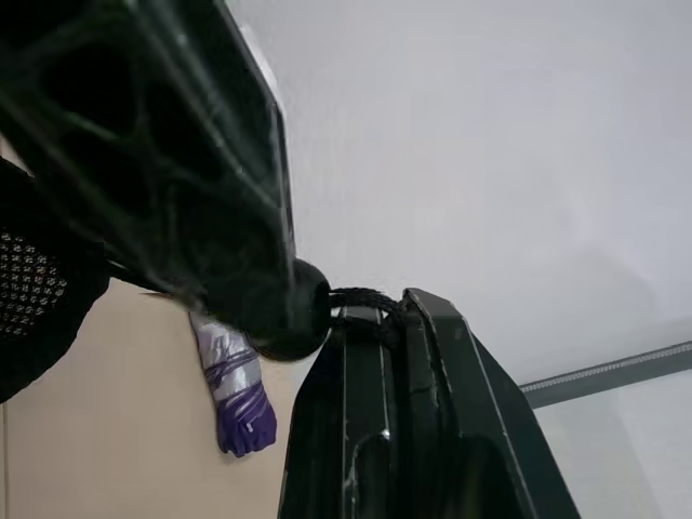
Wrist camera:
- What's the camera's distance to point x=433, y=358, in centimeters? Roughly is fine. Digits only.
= 7
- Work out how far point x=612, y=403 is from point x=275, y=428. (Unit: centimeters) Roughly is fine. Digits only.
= 56
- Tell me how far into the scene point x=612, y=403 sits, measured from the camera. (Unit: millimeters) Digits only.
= 665
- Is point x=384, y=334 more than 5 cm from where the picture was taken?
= yes
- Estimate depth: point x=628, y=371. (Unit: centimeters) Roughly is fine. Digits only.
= 66
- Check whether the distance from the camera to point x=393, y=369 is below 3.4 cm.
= no
